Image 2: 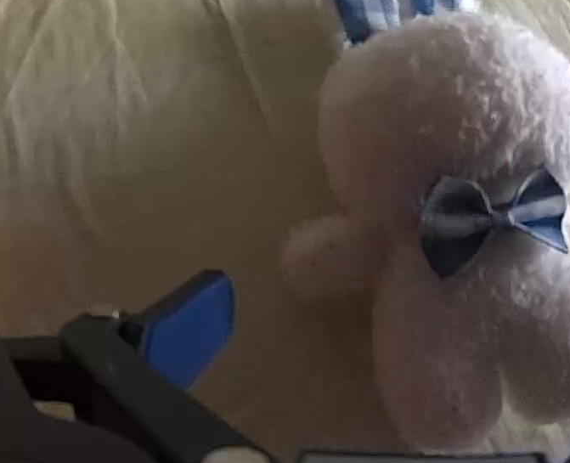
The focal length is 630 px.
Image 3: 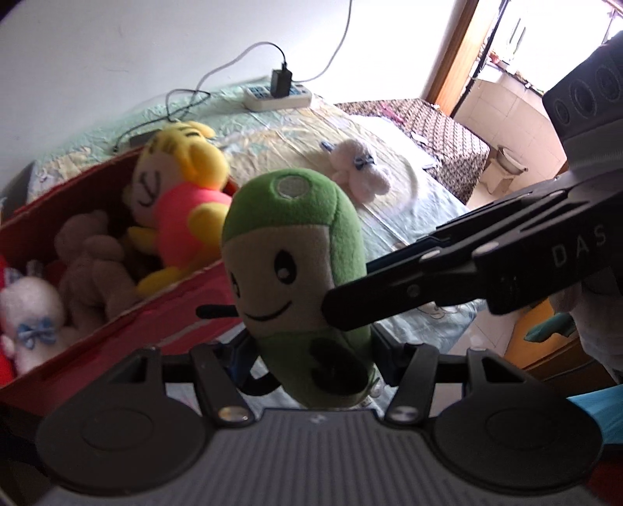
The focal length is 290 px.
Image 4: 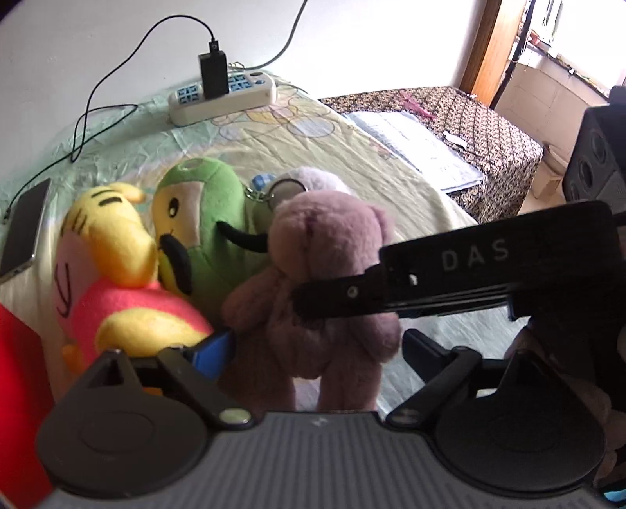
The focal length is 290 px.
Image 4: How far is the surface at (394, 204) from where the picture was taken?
29.9 centimetres
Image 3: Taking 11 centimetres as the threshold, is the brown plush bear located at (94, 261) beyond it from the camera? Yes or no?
Yes
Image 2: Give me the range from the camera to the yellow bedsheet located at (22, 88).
20.9 centimetres
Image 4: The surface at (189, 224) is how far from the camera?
16.2 centimetres
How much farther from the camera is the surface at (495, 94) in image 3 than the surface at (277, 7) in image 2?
175.8 centimetres
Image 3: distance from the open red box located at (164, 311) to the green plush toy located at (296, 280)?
14.3 centimetres
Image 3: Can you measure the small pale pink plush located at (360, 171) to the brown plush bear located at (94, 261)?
41.3 centimetres
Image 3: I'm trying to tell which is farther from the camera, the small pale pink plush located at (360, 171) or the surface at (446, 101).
The surface at (446, 101)
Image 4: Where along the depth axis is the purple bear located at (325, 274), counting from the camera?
12.9 centimetres
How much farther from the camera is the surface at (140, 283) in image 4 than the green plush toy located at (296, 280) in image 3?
2.6 centimetres
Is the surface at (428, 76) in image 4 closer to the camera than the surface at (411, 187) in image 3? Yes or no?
No
